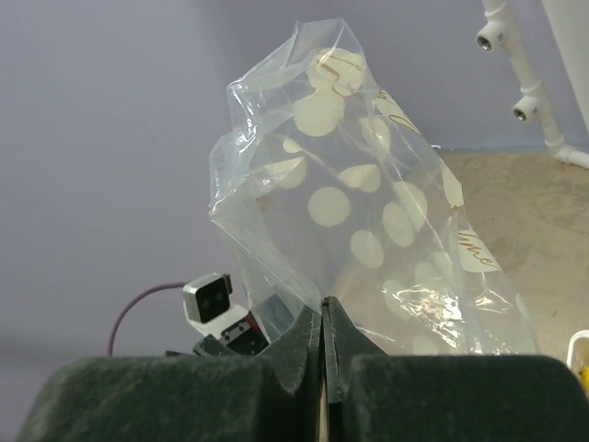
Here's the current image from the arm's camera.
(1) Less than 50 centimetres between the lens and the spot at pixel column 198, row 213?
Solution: nope
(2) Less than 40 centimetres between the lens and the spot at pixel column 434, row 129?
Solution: nope
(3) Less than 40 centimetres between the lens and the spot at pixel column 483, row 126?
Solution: nope
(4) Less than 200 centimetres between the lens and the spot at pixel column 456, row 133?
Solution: yep
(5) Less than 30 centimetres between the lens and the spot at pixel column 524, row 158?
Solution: nope
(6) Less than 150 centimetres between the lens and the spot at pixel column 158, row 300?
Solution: yep
